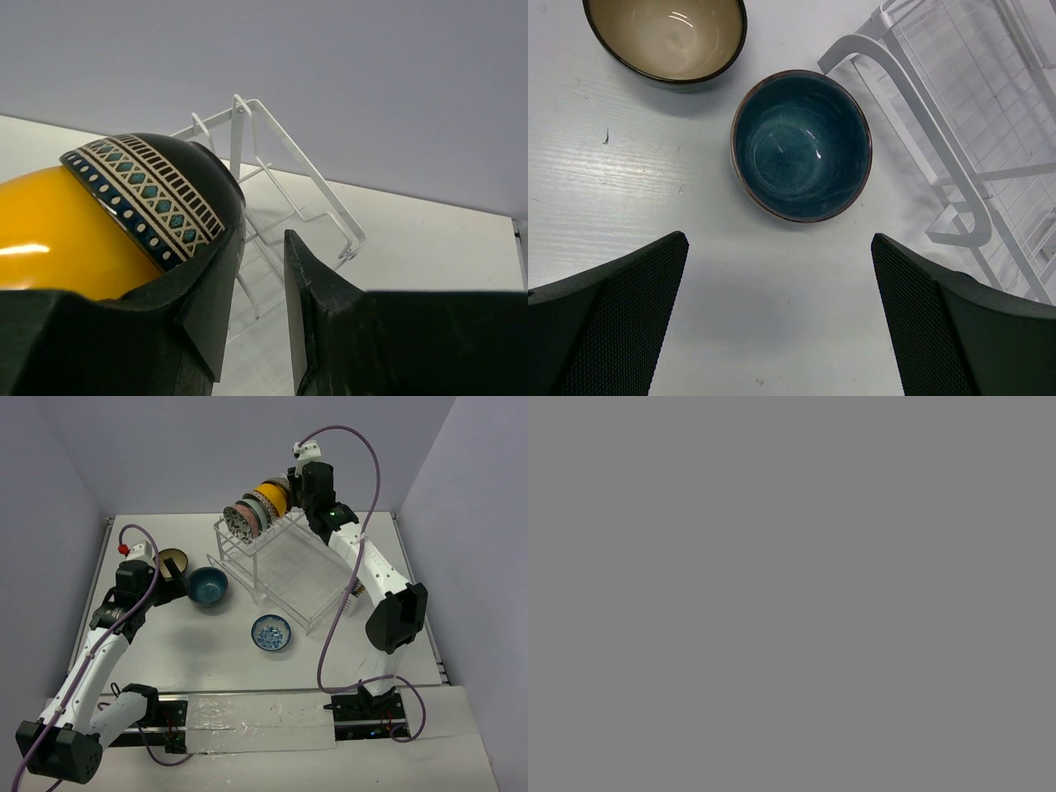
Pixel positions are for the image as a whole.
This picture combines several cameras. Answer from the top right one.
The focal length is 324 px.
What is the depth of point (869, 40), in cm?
23.6
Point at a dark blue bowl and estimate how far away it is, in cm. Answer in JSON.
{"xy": [802, 146], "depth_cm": 35.5}
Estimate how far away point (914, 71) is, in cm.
28.3
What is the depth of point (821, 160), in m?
0.358
